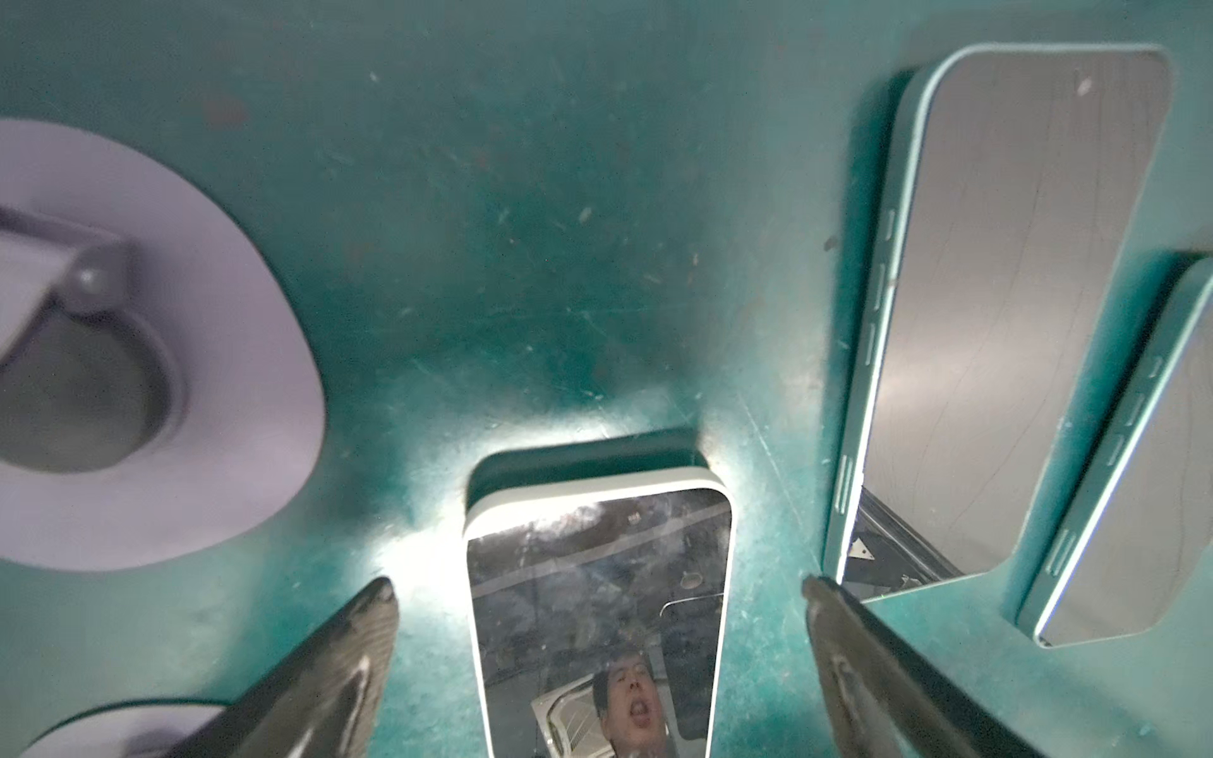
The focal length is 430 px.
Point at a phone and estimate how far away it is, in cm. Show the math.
Position in the image: (598, 623)
Opposite edges: (470, 612), (724, 612)
Size in pixels = 724 - 470 = 254 px
True size ≈ 7.4 cm
Depth = focal length · true size / size in pixels = 430 · 7.4 / 254 = 12.5 cm
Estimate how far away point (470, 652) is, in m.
0.12
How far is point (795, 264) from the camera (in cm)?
10.4
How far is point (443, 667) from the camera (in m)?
0.12
